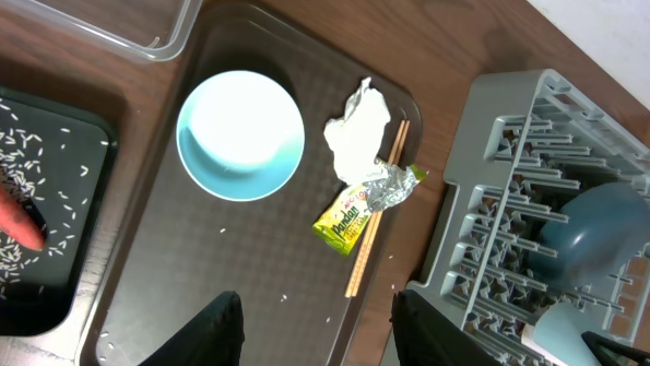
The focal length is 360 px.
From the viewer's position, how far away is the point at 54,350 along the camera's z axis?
31.7 cm

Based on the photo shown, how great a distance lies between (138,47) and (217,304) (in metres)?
0.221

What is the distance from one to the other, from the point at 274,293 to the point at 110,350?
0.171 metres

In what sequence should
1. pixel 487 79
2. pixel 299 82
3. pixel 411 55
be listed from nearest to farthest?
pixel 299 82, pixel 411 55, pixel 487 79

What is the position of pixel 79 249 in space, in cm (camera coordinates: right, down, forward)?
(-22.3, 6.0, 31.5)

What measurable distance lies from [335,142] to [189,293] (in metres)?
0.228

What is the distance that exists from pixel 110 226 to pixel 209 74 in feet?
0.567

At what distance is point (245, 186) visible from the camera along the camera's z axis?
1.178 ft

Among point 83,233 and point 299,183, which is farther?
point 299,183

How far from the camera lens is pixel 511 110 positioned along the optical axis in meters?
0.459

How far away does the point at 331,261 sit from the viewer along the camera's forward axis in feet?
1.460

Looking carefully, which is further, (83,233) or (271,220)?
(271,220)

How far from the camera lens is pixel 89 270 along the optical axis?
323 mm

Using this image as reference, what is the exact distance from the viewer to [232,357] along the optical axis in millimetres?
91

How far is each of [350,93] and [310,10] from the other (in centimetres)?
10.2

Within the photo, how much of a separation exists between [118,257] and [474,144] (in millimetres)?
450

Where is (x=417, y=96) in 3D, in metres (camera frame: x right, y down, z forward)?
(0.125, -0.116, 0.480)

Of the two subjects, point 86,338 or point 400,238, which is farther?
point 400,238

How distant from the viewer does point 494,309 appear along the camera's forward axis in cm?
56.9

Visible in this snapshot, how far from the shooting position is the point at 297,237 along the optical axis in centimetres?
41.8

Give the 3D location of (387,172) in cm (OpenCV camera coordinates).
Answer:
(7.5, -1.3, 43.0)

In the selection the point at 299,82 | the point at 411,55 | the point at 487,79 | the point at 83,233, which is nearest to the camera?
the point at 83,233

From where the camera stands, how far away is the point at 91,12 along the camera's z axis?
0.299m
